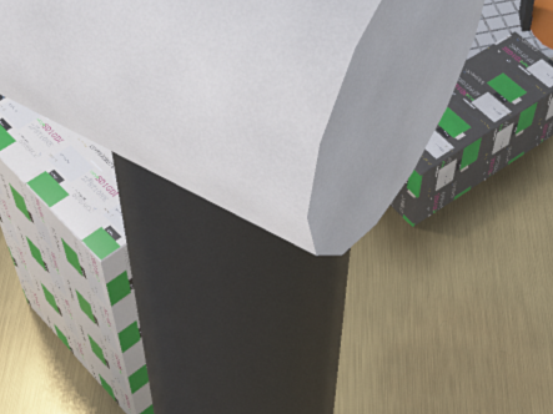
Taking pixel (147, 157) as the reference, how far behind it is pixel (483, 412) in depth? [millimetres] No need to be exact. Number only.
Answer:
585
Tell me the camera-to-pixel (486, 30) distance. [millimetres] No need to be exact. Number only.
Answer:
1090
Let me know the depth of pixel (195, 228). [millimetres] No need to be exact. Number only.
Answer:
303
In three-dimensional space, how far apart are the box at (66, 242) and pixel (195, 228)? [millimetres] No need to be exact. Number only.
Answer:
417
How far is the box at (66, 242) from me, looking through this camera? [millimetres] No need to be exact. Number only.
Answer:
703
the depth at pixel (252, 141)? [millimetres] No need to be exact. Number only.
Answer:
239
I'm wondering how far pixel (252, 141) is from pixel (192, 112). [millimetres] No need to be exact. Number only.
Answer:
16
